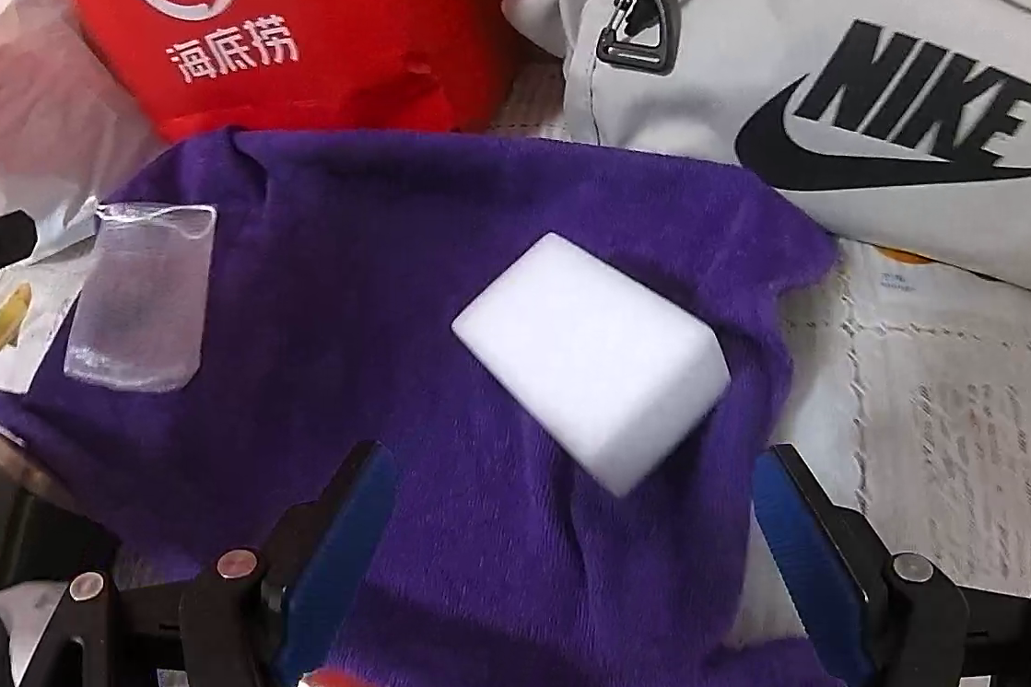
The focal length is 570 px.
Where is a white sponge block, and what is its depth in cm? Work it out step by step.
Location: (590, 356)
Endpoints: (532, 415), (655, 293)
Apparent size = sqrt((655 - 532)^2 + (415 - 293)^2) = 173 px
True size ≈ 4.9 cm
Distance from the camera = focal length * true size / apparent size = 570 * 4.9 / 173 = 16.1 cm
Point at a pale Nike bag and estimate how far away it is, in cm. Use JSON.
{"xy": [884, 62], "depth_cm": 16.4}
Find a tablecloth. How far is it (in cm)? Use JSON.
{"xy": [1024, 457], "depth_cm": 16.6}
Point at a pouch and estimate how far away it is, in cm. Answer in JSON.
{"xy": [140, 301], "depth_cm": 23.2}
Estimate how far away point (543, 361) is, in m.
0.166
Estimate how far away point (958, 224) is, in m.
0.191
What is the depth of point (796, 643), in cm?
13.2
